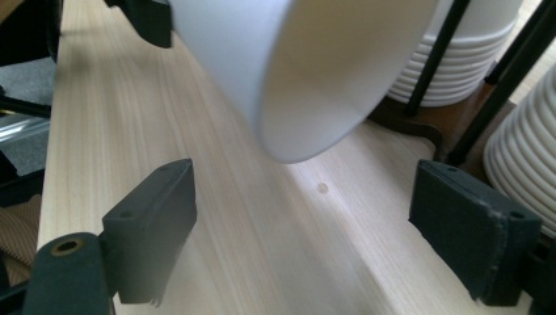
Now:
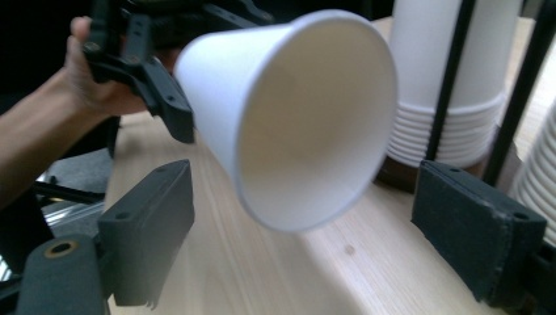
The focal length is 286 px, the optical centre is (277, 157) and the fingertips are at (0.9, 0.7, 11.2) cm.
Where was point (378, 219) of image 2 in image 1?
[354, 156]
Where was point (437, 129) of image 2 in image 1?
[433, 62]
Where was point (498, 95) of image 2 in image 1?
[509, 24]
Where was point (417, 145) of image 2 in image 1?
[411, 79]
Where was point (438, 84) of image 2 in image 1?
[447, 9]
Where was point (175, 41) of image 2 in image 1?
out of view
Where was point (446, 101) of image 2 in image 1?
[452, 29]
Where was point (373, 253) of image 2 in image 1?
[345, 192]
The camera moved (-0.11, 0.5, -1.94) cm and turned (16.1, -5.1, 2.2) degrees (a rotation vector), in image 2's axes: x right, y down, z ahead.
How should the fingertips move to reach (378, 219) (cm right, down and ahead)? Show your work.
Same point in image 1: (354, 156)
Lens distortion: small
Without the rotation = (354, 156) rotated by (-16.1, 5.1, -2.2) degrees = (387, 236)
Shift in y = 236 - 219 = 17 px
Pixels from centre = 236 - 157 = 79 px
Depth = (focal length · move down - pixels from centre · move ahead) / shift = (286 · 0.5 - 79 · (-1.94)) / 17 = (143 - (-153.26)) / 17 = 296.26 / 17 = 17.4 cm
Right of the camera = (x - centre x) · depth / focal length = (378 - 277) · 17.4 / 286 = 6.1 cm
Down from the camera = (y - centre y) · depth / focal length = (219 - 157) · 17.4 / 286 = 3.8 cm
Offset = (right, down, depth) - fingertips = (6.1, 3.8, 17.4) - (0.9, 0.7, 11.2) = (5.2, 3.1, 6.2) cm
If I closed now, would that point be between the fingertips? no
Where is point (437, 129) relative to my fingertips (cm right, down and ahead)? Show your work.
Same point in image 1: (433, 62)
Lens distortion: small
Without the rotation = (433, 62) rotated by (-16.1, 5.1, -2.2) degrees = (456, 137)
Shift in x = 456 - 437 = 19 px
Pixels from centre = 456 - 277 = 179 px
Depth = (focal length · move right - pixels from centre · move ahead) / shift = (286 · (-0.11) - 179 · (-1.94)) / 19 = (-31.46 - (-347.26)) / 19 = 315.8 / 19 = 16.6 cm
Right of the camera = (x - centre x) · depth / focal length = (437 - 277) · 16.6 / 286 = 9.3 cm
Down from the camera = (y - centre y) · depth / focal length = (129 - 157) · 16.6 / 286 = -1.6 cm
Offset = (right, down, depth) - fingertips = (9.3, -1.6, 16.6) - (0.9, 0.7, 11.2) = (8.4, -2.3, 5.4) cm
If I closed now, would that point be between the fingertips? no
